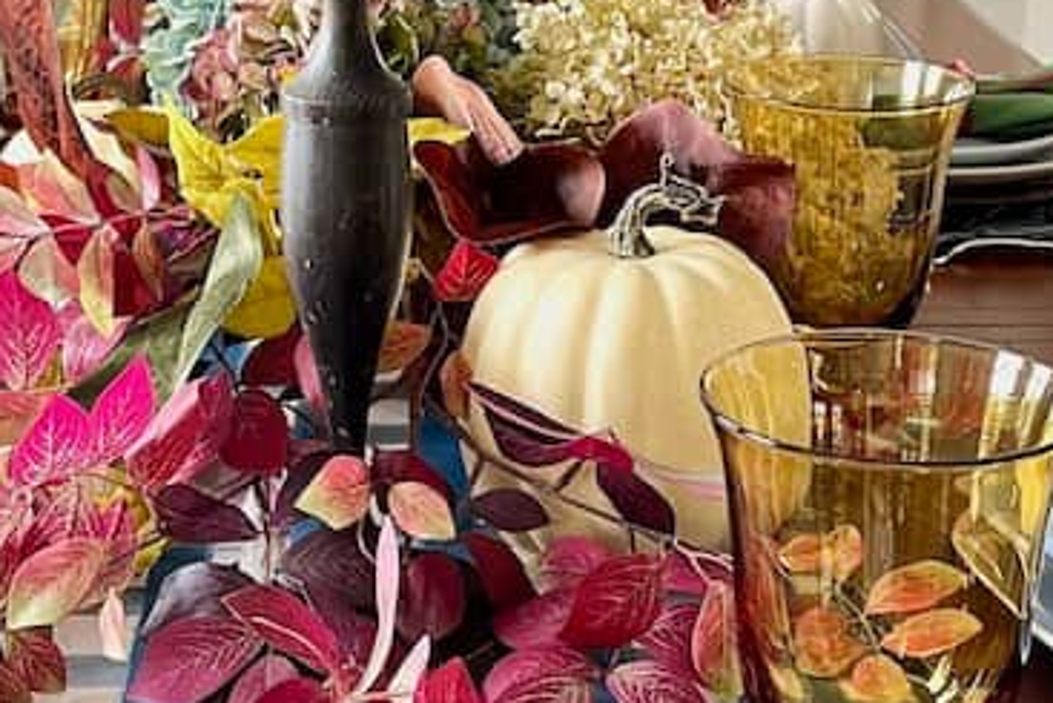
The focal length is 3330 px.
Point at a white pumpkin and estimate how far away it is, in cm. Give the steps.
Pixel: (626, 348)
Edges: (609, 532), (629, 199)
Apparent span = sqrt((629 - 609)**2 + (532 - 199)**2) = 334 px
Physical span ~ 10.7 cm
Depth = focal length * physical span / apparent span = 3330 * 10.7 / 334 = 106.7 cm
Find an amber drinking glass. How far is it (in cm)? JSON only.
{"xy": [885, 612], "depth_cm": 86.9}
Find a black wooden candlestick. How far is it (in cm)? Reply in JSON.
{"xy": [345, 107], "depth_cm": 98.0}
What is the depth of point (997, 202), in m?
1.469
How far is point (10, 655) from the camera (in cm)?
98.9
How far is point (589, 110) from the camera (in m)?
1.159
